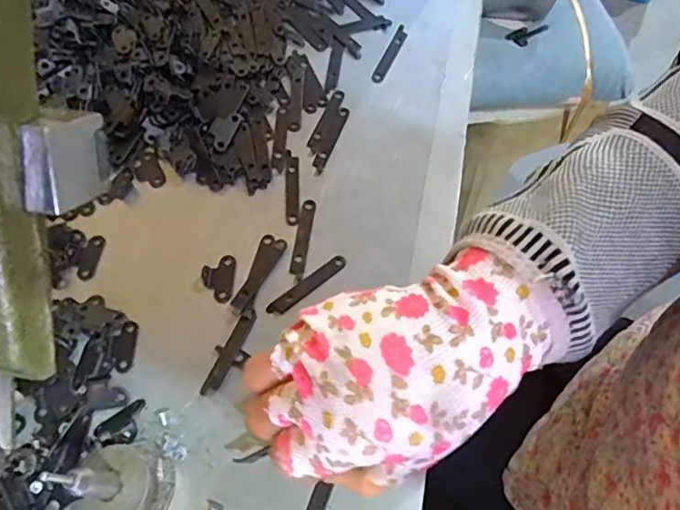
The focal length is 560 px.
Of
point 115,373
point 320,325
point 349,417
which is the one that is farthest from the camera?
point 115,373

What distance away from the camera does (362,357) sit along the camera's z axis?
9.03 inches

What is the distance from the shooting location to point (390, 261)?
33.4 cm

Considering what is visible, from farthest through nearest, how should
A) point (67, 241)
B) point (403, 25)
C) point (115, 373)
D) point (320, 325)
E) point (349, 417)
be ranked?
point (403, 25) → point (67, 241) → point (115, 373) → point (320, 325) → point (349, 417)

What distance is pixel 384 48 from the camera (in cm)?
41.2

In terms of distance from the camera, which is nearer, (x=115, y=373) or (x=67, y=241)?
(x=115, y=373)

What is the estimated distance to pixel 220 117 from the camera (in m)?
0.385

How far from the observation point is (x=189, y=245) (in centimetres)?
35.2

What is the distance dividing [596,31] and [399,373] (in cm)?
70.3

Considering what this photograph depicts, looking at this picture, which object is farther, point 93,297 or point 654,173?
point 93,297

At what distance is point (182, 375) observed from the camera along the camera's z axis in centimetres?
31.4

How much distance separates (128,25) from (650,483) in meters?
0.433

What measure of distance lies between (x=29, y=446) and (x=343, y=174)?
0.233 meters

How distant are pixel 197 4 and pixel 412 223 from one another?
9.34 inches

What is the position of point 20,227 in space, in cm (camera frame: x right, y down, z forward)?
(-7.4, -0.6, 13.5)

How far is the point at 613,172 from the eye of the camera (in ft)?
0.859

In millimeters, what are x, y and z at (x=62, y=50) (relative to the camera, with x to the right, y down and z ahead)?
(-195, -143, 412)

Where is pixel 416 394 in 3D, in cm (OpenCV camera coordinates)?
(3.0, 5.6, 22.2)

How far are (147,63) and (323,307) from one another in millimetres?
244

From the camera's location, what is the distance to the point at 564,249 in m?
0.237

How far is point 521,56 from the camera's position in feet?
2.391

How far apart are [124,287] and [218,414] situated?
0.323 ft
